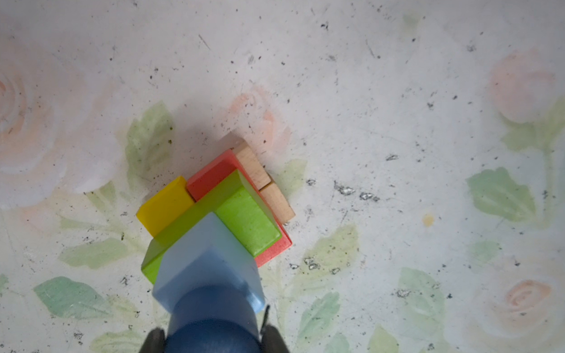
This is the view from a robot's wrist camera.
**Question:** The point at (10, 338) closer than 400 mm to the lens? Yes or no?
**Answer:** Yes.

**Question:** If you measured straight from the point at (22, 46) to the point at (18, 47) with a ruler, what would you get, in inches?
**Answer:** 0.1 in.

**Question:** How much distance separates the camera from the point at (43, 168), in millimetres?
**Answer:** 158 mm.

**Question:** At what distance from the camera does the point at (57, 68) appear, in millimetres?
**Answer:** 148 mm.

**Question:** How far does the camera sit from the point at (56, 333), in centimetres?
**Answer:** 18.6 cm.

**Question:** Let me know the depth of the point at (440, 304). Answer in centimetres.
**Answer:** 24.6 cm.

